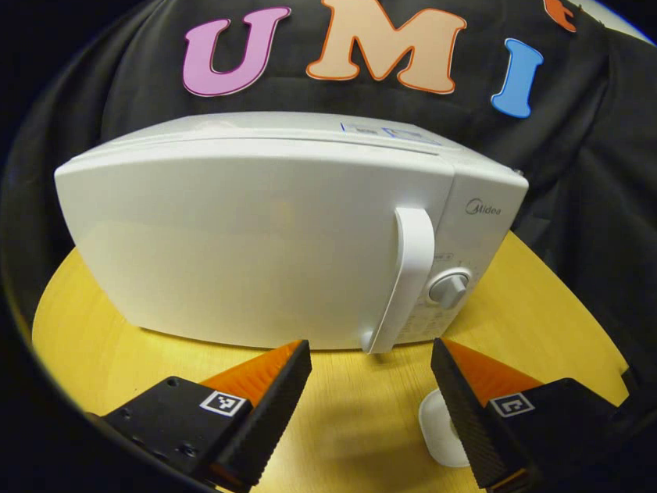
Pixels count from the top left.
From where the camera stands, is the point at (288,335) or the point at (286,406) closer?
the point at (286,406)
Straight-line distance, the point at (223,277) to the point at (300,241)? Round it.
7 cm
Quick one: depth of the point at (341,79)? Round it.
42 cm
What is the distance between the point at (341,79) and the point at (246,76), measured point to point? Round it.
23 cm
